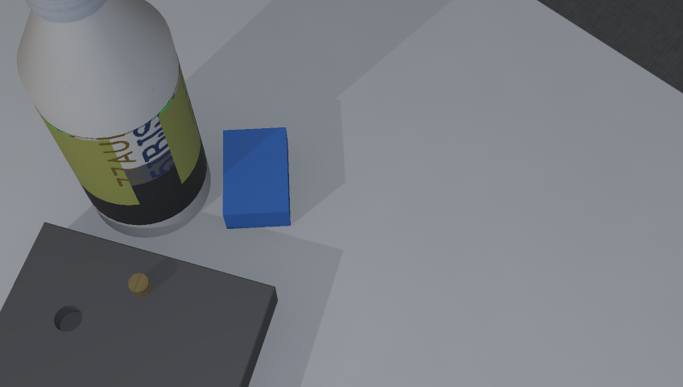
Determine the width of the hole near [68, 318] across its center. about 1.2 cm
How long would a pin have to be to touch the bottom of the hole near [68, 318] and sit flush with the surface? about 0.9 cm
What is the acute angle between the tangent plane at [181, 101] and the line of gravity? about 0°
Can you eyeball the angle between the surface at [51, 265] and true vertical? about 90°
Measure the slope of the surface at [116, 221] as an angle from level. about 89°
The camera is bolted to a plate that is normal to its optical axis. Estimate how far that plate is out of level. about 27°
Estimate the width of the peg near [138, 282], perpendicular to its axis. about 0.9 cm
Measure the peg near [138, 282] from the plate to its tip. about 0.7 cm
